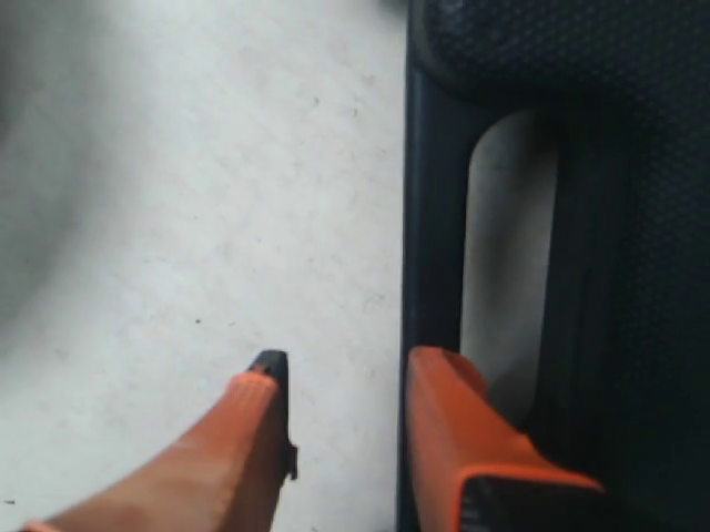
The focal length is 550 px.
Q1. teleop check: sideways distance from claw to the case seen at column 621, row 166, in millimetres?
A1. Right: 48 mm.

